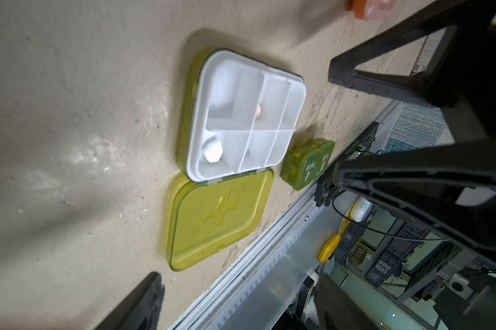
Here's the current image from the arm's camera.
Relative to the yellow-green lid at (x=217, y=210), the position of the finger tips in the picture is lower.
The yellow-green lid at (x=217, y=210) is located 64 millimetres from the end effector's fingertips.
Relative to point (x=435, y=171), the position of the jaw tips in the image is lower.
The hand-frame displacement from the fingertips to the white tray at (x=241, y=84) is 0 millimetres right, 76 millimetres up and 58 millimetres forward.
